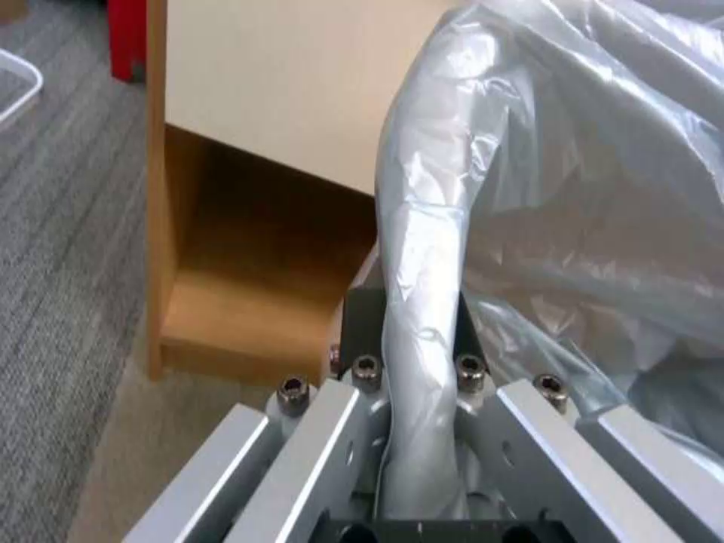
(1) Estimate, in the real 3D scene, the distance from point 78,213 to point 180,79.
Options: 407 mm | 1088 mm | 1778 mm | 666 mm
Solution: 407 mm
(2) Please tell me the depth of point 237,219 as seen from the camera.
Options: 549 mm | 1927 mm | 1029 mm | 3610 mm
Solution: 549 mm
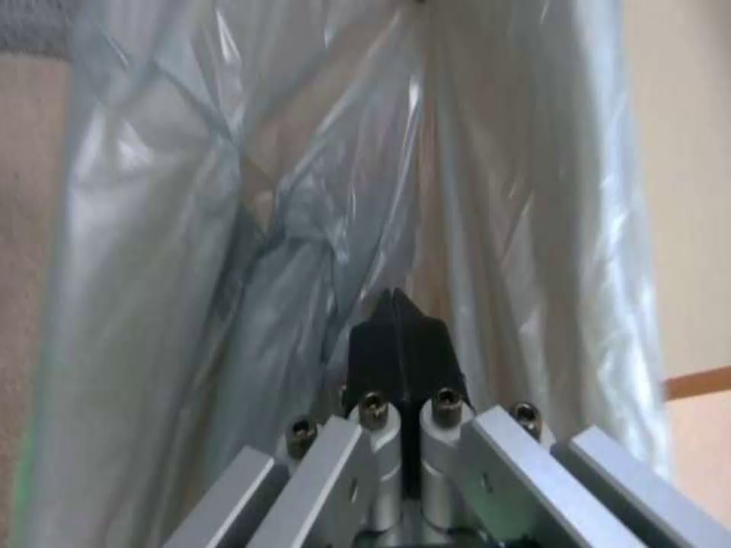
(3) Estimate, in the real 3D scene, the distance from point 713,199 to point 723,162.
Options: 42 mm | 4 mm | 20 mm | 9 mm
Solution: 20 mm
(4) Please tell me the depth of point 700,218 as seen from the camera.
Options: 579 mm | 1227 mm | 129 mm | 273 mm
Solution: 273 mm
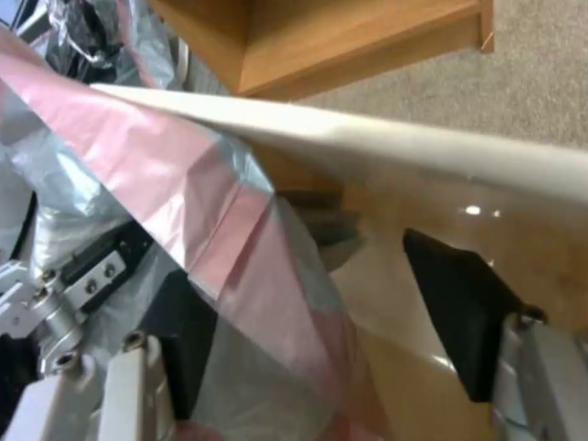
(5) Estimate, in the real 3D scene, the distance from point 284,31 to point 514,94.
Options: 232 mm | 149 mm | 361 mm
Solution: 361 mm
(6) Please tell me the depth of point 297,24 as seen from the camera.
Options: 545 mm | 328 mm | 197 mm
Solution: 545 mm
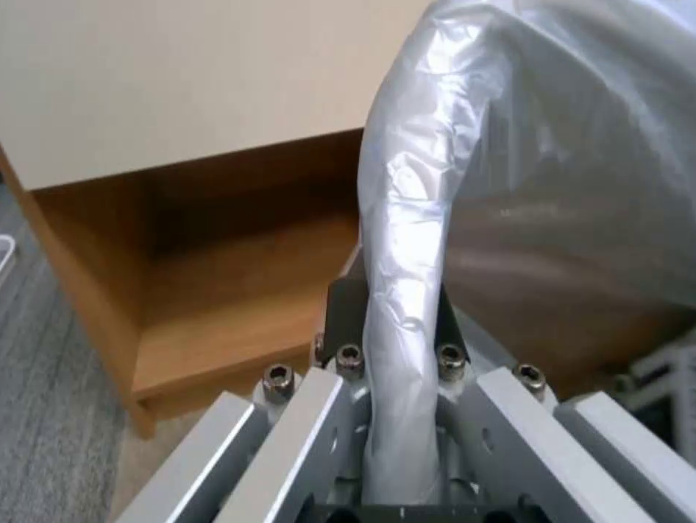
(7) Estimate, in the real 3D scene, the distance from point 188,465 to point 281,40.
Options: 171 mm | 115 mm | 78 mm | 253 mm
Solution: 253 mm
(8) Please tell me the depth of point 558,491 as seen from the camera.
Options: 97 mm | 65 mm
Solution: 65 mm
